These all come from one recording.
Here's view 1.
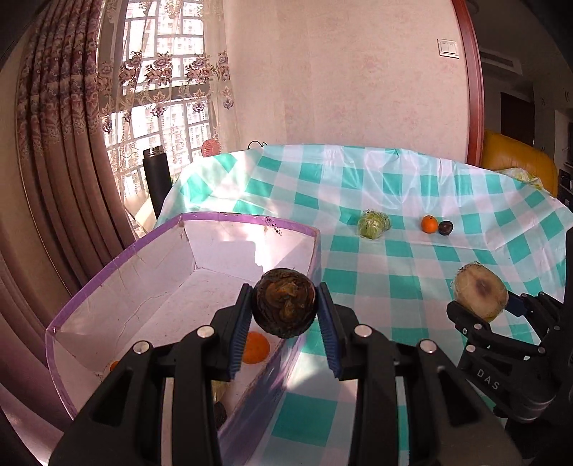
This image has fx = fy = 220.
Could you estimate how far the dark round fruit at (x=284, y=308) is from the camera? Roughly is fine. Estimated at 11 cm.
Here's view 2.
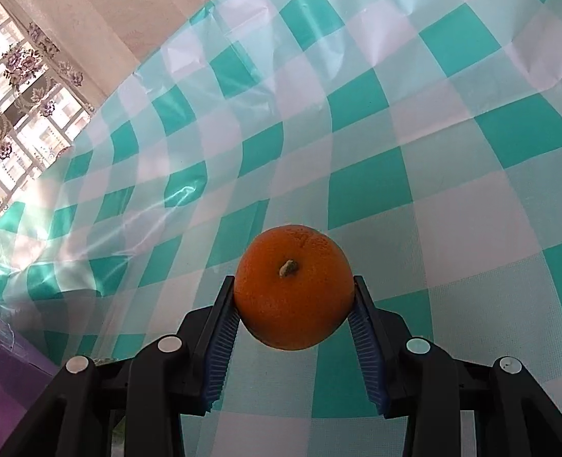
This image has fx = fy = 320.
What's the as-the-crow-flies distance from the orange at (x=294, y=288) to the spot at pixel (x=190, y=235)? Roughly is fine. Looks like 23 cm.
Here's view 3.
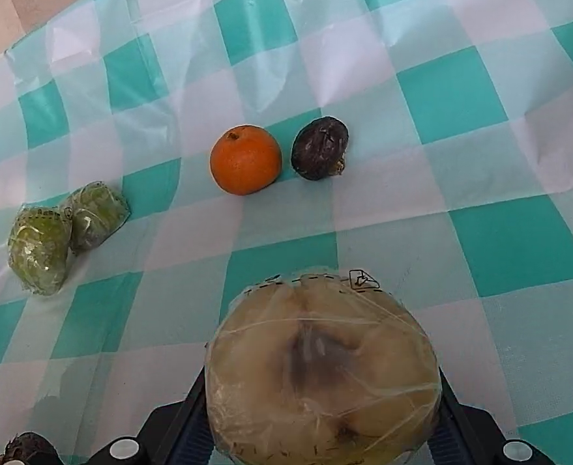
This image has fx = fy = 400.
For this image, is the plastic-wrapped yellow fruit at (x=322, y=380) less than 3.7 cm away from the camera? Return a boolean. false
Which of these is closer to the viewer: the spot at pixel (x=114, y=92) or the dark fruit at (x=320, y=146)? The dark fruit at (x=320, y=146) is closest.
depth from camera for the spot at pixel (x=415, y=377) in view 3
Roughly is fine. That's 9 cm.
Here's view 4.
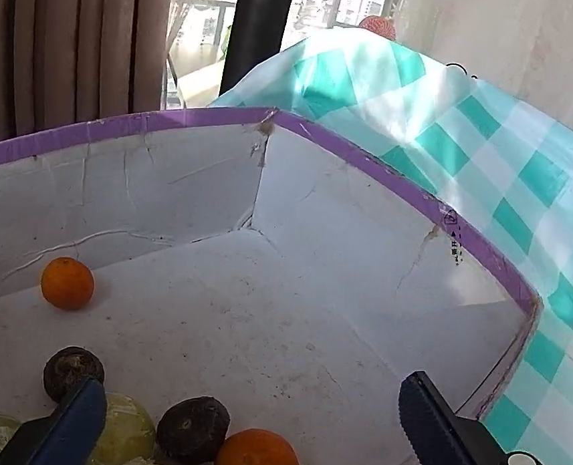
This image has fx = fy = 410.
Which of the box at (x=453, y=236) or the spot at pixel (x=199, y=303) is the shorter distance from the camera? Going with the box at (x=453, y=236).
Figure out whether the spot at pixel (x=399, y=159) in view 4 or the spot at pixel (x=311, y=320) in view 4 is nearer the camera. Looks like the spot at pixel (x=311, y=320) in view 4.
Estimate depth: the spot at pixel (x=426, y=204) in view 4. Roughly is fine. 25 cm from the camera.
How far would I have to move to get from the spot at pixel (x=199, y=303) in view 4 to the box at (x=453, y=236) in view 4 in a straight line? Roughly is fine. ~18 cm
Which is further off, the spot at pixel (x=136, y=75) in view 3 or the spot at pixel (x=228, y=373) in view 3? Probably the spot at pixel (x=136, y=75) in view 3.
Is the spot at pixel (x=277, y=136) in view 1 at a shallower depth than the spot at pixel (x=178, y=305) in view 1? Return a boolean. false
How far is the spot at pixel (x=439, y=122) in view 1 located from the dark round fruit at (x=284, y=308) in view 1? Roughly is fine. They're about 99 cm apart.
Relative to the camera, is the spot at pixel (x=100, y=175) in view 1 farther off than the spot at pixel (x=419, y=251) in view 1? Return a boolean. true
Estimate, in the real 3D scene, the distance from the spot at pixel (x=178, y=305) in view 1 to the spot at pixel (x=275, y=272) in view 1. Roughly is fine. They're about 28 cm apart.
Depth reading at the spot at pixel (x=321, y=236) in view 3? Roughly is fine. I'd say 20 cm.
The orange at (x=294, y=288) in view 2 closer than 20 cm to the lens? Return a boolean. true
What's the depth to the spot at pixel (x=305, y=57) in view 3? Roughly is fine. It's about 27 cm away.
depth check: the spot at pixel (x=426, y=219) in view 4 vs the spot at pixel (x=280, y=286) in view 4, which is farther The spot at pixel (x=280, y=286) in view 4 is further.
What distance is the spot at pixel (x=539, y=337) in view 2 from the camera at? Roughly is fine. 9 cm.
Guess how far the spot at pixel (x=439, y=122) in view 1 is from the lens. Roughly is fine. Close to 67 cm.
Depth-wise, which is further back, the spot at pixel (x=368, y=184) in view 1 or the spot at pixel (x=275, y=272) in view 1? The spot at pixel (x=368, y=184) in view 1 sits farther back.
